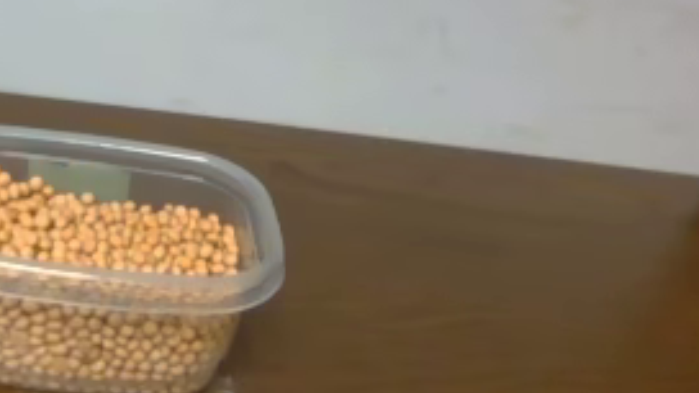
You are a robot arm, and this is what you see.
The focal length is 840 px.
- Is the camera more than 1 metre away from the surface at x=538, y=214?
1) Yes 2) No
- 2
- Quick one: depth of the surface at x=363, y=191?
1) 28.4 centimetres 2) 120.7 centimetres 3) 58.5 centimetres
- 3
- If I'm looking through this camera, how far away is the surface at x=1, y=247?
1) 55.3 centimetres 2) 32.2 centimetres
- 2
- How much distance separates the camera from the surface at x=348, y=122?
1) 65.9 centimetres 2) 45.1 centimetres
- 1
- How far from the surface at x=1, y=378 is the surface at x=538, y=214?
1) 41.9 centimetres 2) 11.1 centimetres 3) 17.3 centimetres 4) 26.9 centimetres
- 1
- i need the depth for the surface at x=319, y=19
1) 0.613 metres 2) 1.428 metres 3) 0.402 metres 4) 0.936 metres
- 1
